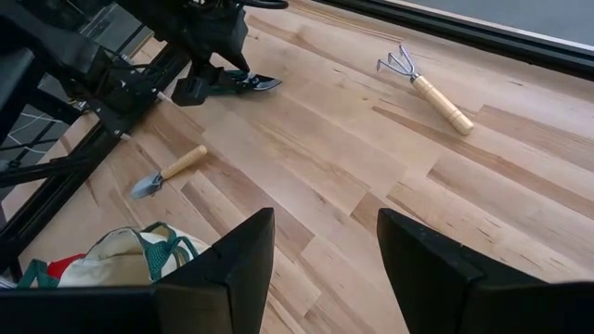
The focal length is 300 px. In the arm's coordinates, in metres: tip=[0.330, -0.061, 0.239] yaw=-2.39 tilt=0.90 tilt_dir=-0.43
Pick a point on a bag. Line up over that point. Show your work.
Bag: pixel (133, 256)
Spot straight below the gripper: (415, 280)
Error right in the picture ≈ -0.296 m
Error up in the picture ≈ 0.027 m
Picture right, in the arm's axes = (cos(yaw), sin(yaw)) = (cos(-2.39), sin(-2.39)) = (-0.731, -0.683)
Picture up, in the arm's axes = (-sin(yaw), cos(yaw)) = (0.683, -0.731)
Move = error right × picture right + error up × picture up = -0.296 × (-0.731, -0.683) + 0.027 × (0.683, -0.731) = (0.235, 0.182) m
Goal = tip + move = (0.330, -0.061) + (0.235, 0.182) = (0.565, 0.121) m
Length of the move = √(0.235² + 0.182²) = 0.297 m
Lined up to begin with (within 0.02 m)? 0.297 ≥ 0.02, so no
